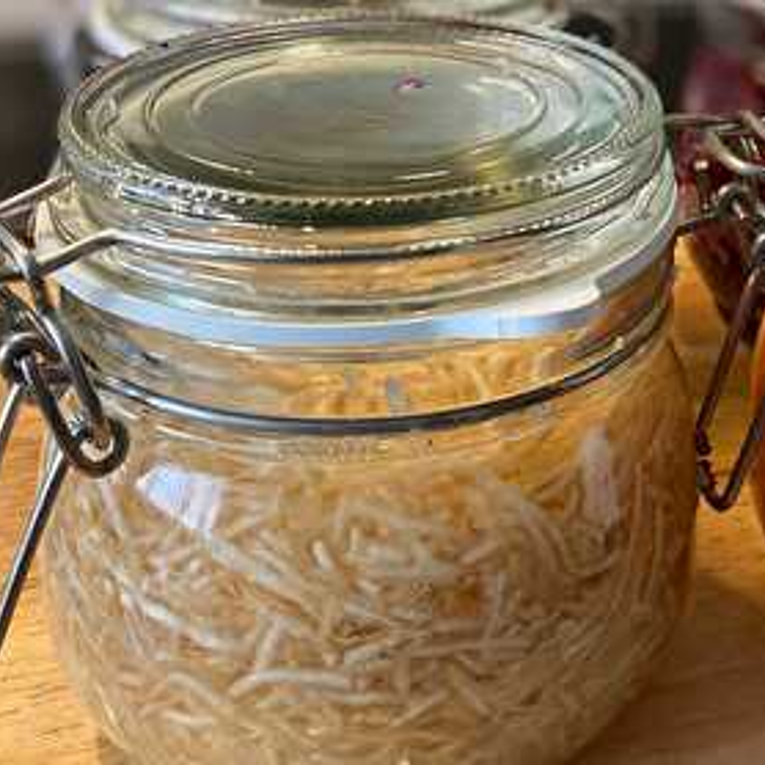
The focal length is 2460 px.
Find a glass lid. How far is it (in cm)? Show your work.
Position in the image: (367, 182)
Edges: (42, 210), (670, 171)
Size in the image = sqrt((670 - 42)^2 + (210 - 171)^2) = 629 px
Physical size: about 9.6 cm
Distance from the camera = focal length * physical size / size in the image = 2460 * 9.6 / 629 = 37.5 cm
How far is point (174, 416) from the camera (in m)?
0.375
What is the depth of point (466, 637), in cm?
37.9
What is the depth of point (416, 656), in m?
0.377
